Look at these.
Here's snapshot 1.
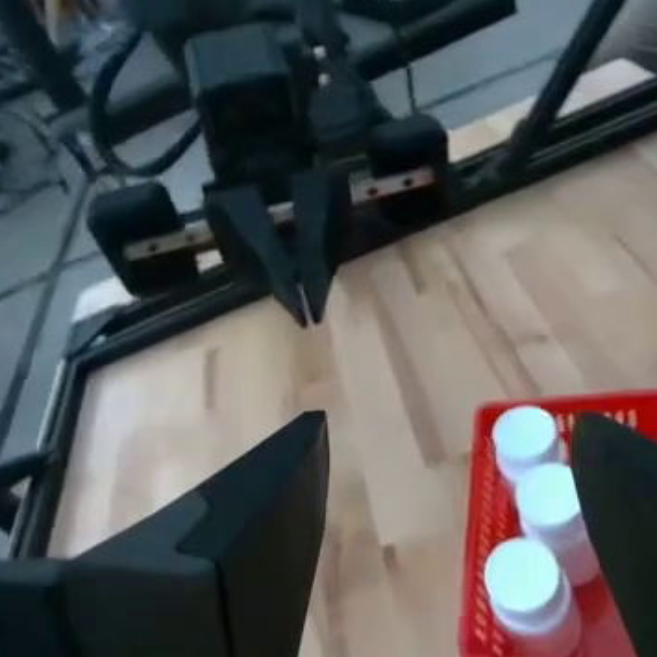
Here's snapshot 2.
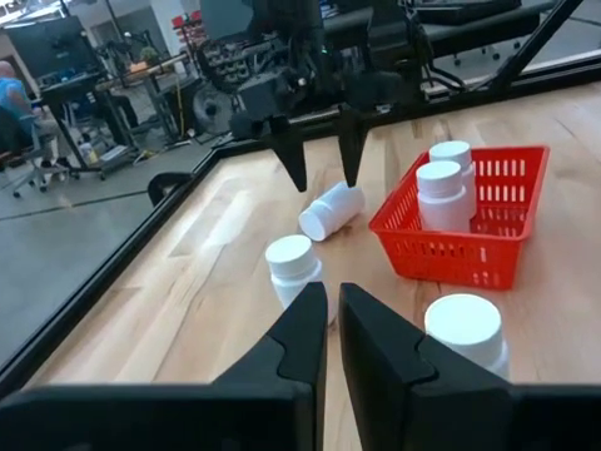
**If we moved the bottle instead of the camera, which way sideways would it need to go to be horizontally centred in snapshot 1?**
left

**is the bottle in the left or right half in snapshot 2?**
right

